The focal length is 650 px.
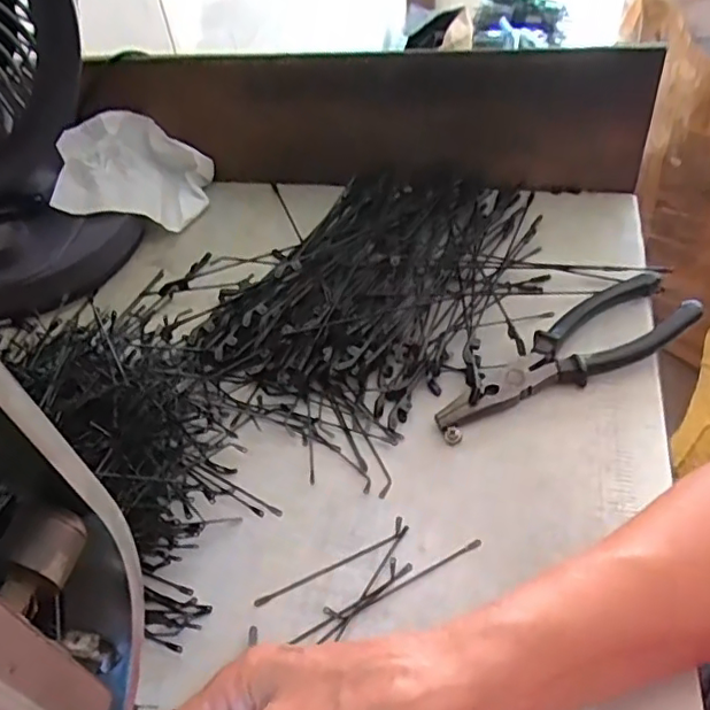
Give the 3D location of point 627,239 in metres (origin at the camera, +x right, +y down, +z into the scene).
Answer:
(0.214, -0.090, 0.513)

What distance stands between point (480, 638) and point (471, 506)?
0.132m

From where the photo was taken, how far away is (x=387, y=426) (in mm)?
395

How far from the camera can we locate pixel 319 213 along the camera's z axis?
0.558 m

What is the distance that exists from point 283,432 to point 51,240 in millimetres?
249

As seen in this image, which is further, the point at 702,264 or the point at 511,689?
the point at 702,264

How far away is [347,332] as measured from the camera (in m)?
0.419

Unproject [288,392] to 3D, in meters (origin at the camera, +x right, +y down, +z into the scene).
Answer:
(-0.042, 0.024, 0.417)

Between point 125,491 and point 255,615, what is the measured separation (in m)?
0.090

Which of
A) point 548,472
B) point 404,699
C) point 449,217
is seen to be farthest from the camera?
point 449,217

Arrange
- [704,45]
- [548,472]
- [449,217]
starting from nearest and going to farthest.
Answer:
[548,472] → [449,217] → [704,45]

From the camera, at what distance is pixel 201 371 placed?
0.438 m

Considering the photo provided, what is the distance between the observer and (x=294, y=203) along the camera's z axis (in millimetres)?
557

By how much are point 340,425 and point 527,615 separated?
0.185 meters

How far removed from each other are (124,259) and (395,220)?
0.723 feet

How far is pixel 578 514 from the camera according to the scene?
13.67 inches

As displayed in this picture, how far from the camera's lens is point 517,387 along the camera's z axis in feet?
1.293

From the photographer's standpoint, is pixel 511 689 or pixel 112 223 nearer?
pixel 511 689

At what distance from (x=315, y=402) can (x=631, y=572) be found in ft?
0.702

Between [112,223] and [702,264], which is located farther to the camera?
[702,264]

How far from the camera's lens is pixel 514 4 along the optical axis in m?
1.627

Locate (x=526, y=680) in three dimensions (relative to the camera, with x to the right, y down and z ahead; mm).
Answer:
(59, 113, 227)

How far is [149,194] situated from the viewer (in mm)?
551
